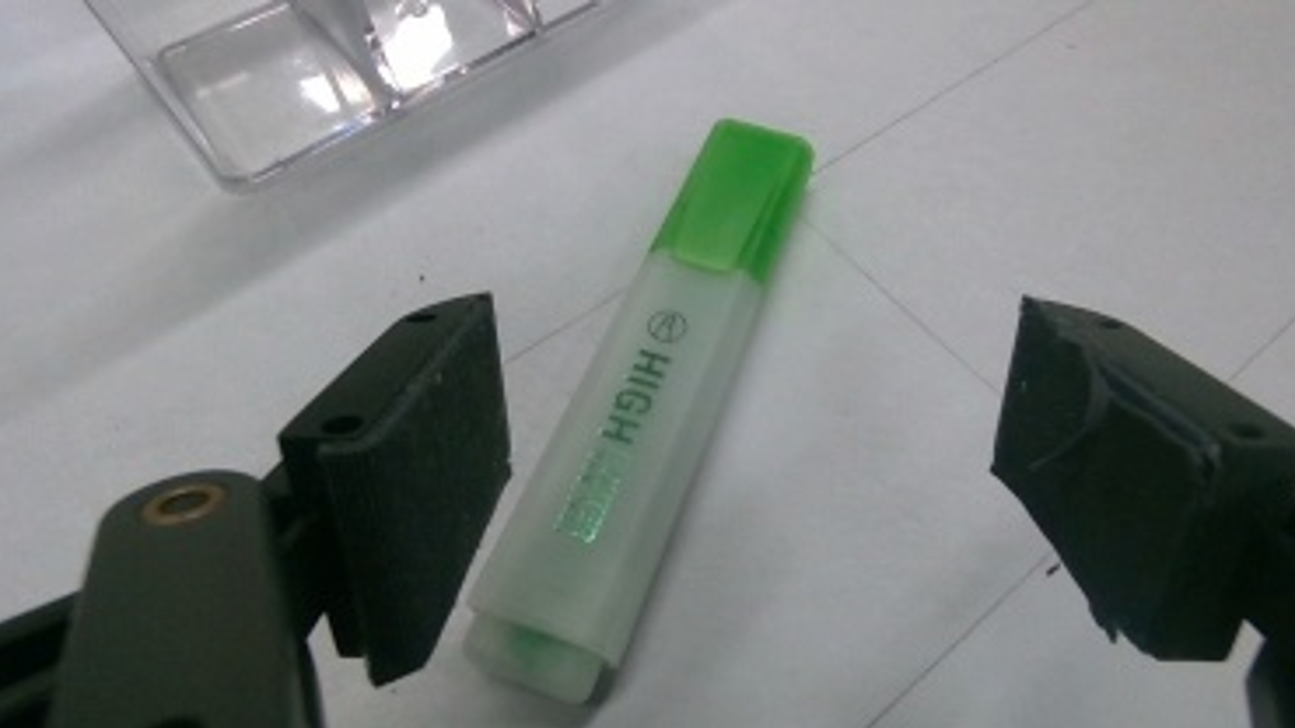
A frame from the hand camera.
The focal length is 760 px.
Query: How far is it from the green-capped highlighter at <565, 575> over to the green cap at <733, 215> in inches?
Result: 3.1 in
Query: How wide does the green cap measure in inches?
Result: 0.9 in
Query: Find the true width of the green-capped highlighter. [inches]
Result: 1.0 in
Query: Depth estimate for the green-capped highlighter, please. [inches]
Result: 4.7 in
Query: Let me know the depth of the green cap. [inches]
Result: 6.0 in
